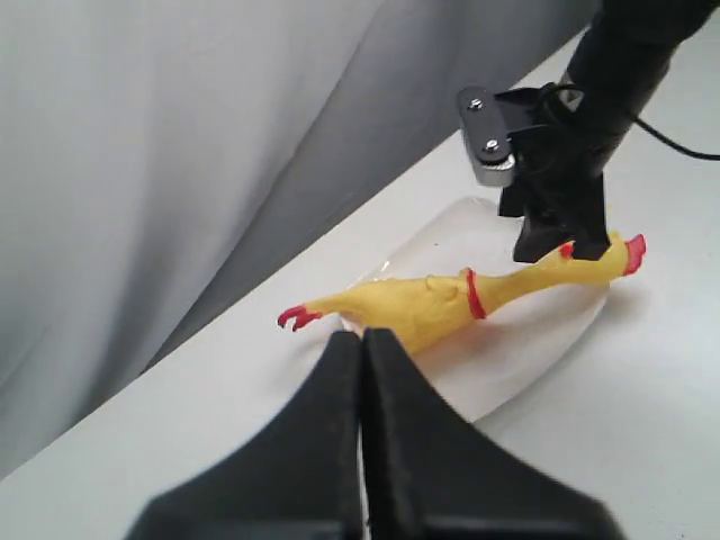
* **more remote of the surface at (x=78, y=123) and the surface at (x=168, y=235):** The surface at (x=168, y=235).
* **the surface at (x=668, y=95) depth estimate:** 647 millimetres.
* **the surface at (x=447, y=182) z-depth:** 711 millimetres.
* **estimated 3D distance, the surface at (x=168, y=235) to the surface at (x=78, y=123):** 212 millimetres.
